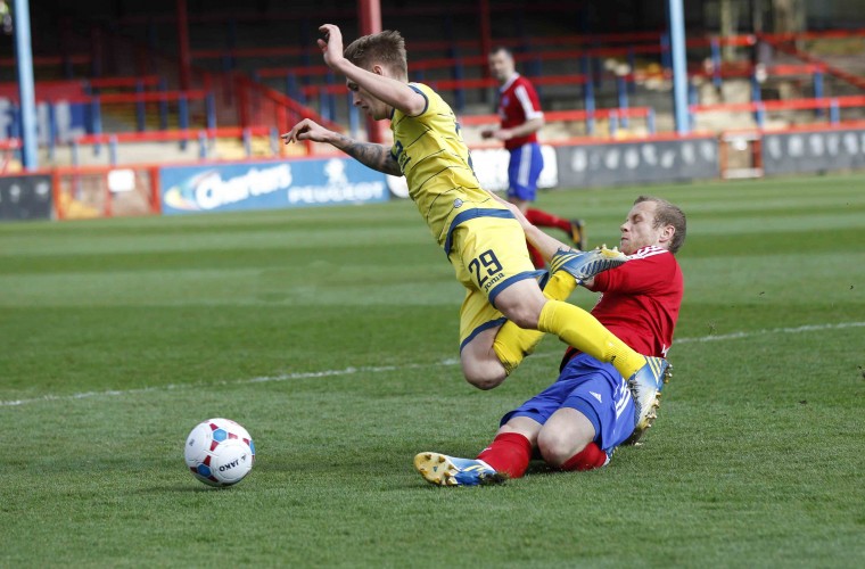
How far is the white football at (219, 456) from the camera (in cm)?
970.3
